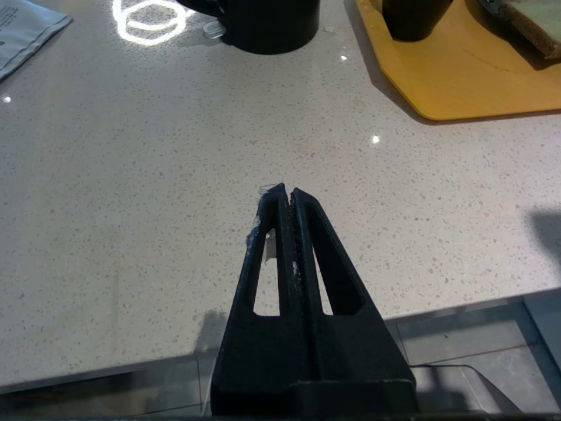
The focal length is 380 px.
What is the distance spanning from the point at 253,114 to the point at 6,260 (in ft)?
0.973

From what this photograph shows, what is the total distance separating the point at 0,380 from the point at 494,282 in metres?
0.433

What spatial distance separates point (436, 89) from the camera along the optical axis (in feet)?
1.539

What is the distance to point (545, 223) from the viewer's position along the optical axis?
38.7 cm

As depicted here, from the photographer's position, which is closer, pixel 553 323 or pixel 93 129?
pixel 93 129

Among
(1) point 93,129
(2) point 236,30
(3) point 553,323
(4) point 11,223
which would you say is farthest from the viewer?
(3) point 553,323

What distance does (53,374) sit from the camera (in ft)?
0.973

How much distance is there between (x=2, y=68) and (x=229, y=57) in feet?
0.941

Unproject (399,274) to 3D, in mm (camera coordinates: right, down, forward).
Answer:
(108, 58, 354)

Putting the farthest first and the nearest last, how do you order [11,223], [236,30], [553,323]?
1. [553,323]
2. [236,30]
3. [11,223]

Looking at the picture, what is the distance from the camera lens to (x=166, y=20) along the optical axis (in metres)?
0.521

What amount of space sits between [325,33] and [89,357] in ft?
1.557

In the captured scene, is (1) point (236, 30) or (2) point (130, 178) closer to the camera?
(2) point (130, 178)

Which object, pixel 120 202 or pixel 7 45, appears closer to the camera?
pixel 120 202

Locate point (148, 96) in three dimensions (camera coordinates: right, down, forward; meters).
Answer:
(-0.160, -0.138, 0.449)

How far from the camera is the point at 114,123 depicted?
426 mm

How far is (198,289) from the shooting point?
0.338 meters

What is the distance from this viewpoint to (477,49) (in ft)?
1.663

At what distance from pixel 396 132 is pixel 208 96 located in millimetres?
222

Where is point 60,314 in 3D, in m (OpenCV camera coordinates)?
(-0.195, 0.092, 0.320)

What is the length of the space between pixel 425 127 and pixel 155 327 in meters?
0.357

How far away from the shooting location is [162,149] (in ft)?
1.350

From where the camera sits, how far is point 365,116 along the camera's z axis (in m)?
0.447
